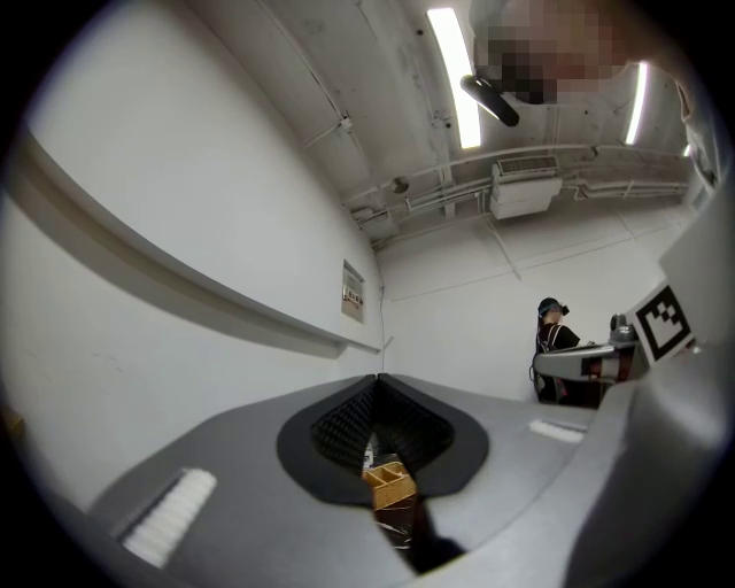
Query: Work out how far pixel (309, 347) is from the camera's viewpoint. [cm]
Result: 114 cm
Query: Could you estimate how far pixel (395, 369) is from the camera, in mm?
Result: 1816 mm
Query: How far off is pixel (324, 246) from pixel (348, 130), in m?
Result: 1.01 m
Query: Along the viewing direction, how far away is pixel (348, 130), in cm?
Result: 112 cm
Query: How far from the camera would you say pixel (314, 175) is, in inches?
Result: 54 in
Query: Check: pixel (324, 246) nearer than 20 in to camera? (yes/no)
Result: no
